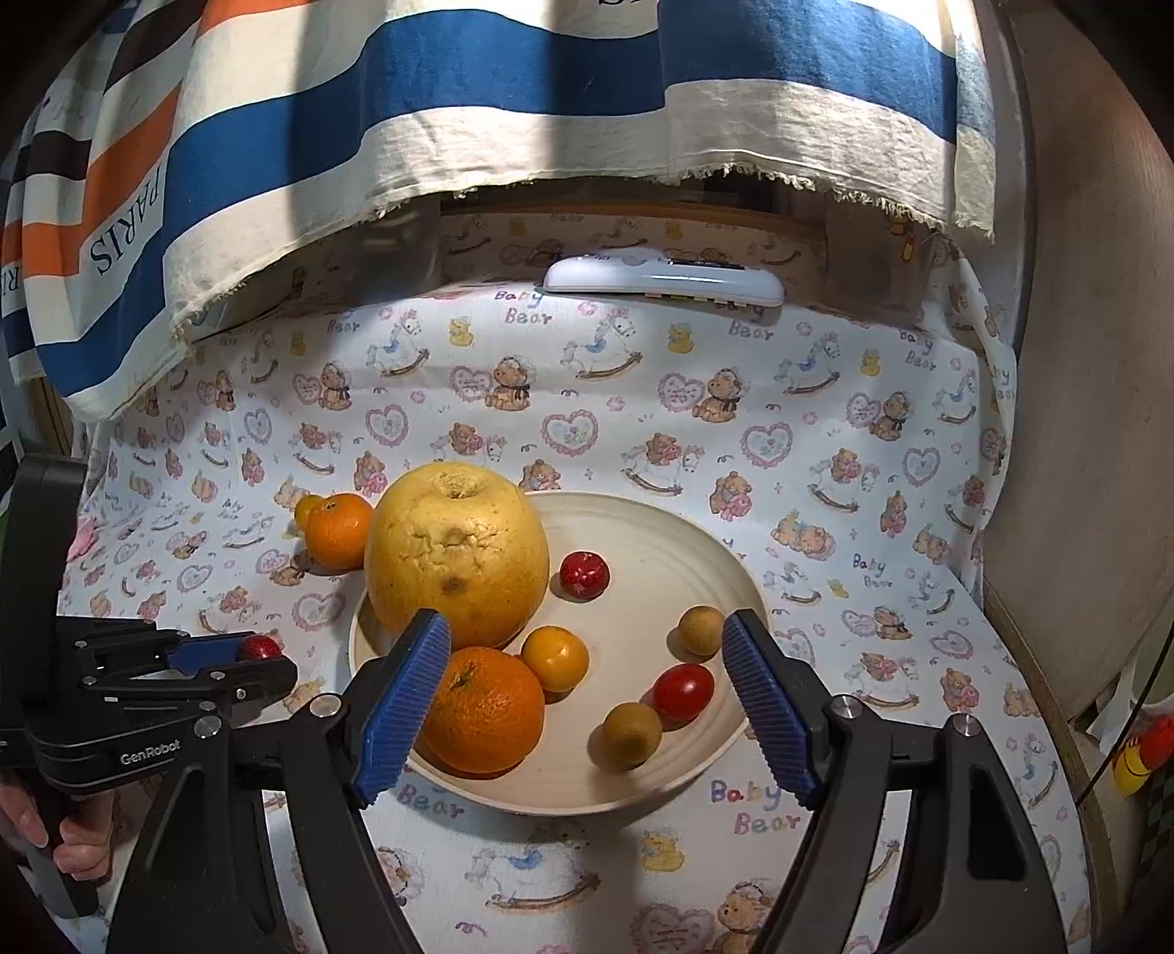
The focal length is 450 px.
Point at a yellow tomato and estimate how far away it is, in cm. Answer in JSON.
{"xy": [556, 654], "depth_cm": 17.4}
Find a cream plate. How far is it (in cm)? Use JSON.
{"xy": [666, 564], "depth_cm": 25.5}
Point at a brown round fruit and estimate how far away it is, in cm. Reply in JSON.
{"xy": [633, 730], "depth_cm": 14.8}
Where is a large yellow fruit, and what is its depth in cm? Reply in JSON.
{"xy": [454, 541], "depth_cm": 16.6}
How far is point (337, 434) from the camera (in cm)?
30.4
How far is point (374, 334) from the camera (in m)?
0.26
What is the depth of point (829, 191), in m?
0.15
